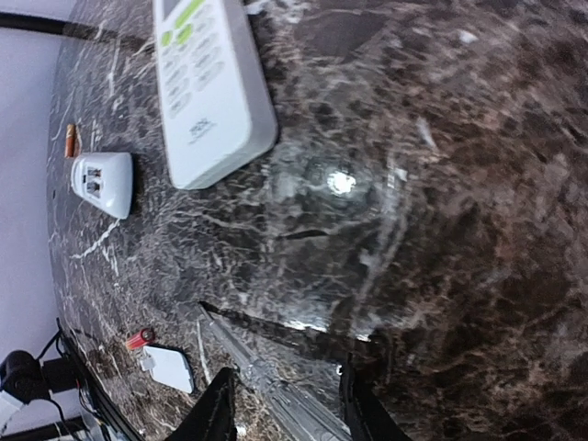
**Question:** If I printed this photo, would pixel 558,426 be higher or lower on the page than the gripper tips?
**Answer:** In the photo, pixel 558,426 appears lower than the gripper tips.

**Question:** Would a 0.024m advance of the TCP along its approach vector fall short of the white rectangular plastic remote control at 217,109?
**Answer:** Yes

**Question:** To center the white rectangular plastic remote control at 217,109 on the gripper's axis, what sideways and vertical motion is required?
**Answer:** Move the gripper 26mm to the left and 77mm up.

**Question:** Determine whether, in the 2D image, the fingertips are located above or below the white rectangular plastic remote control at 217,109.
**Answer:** In the 2D image, the fingertips are below the white rectangular plastic remote control at 217,109.

